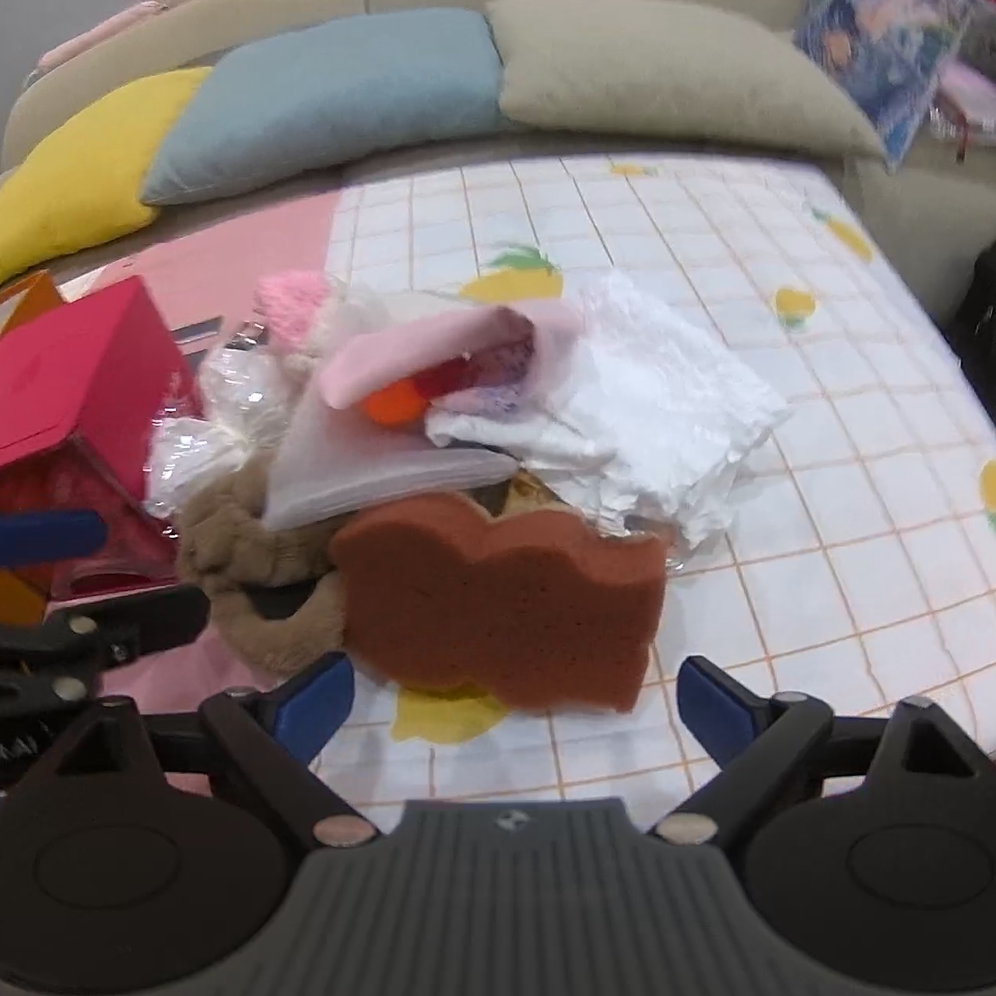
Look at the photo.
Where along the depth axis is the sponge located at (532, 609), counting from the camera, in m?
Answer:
The depth is 0.196 m.
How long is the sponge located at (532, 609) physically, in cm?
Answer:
About 11.2 cm.
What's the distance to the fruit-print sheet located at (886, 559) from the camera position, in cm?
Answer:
About 25.4 cm from the camera.
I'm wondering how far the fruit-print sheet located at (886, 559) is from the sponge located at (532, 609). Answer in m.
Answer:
About 0.192 m.
